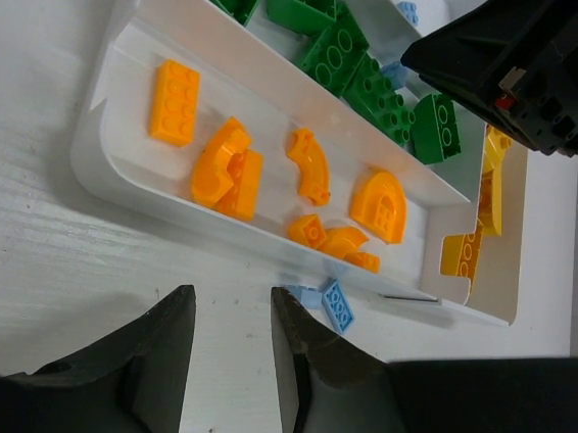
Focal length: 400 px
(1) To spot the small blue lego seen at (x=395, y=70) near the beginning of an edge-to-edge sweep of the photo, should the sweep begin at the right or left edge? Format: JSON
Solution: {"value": "right"}
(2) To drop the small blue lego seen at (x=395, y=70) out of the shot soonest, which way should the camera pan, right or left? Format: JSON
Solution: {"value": "left"}
